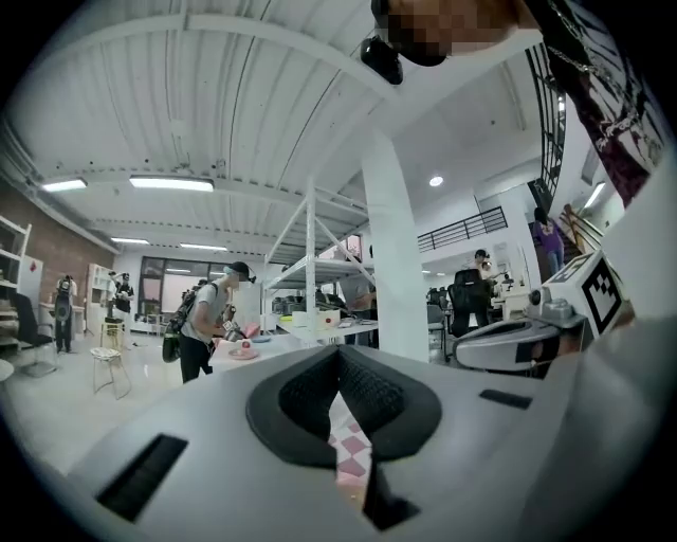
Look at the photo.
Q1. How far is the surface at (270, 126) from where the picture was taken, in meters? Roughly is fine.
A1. It's about 1.24 m away.

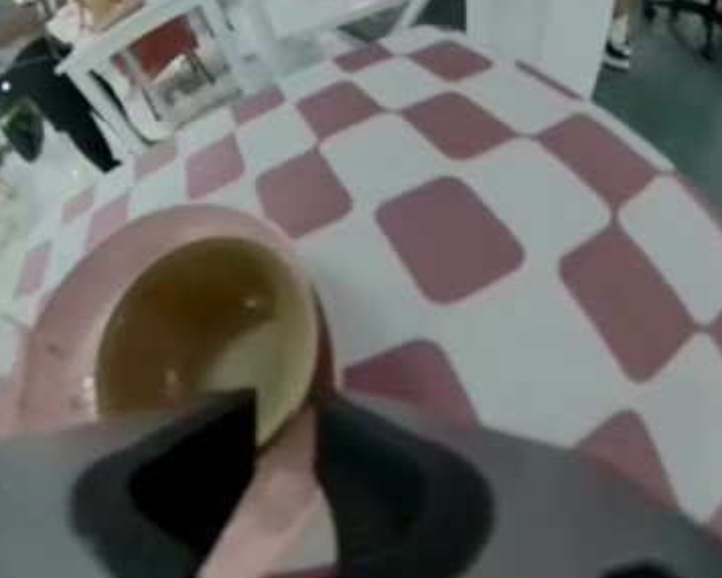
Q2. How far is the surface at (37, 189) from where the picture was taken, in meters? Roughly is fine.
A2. It's about 1.61 m away.

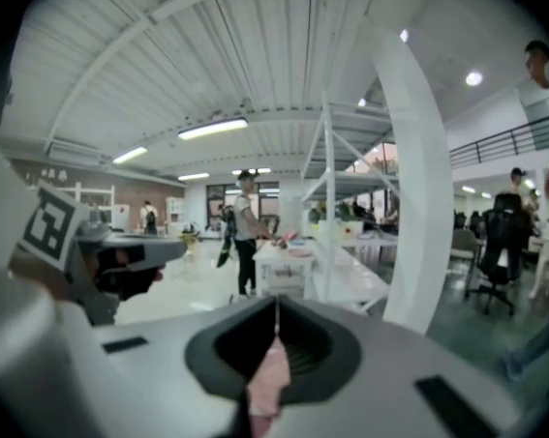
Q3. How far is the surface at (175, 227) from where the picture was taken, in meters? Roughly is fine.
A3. It's about 4.77 m away.

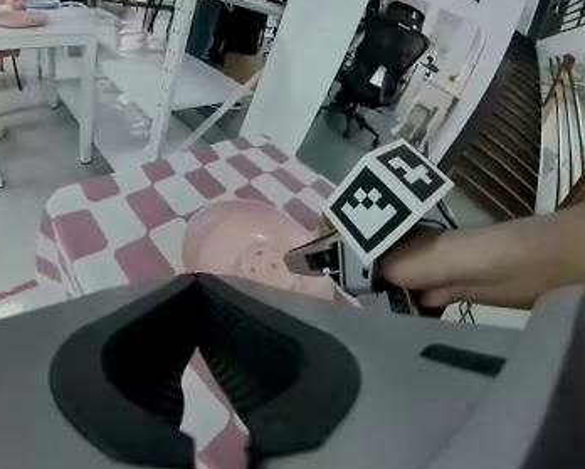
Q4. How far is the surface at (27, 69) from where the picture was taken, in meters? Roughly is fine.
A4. It's about 1.08 m away.

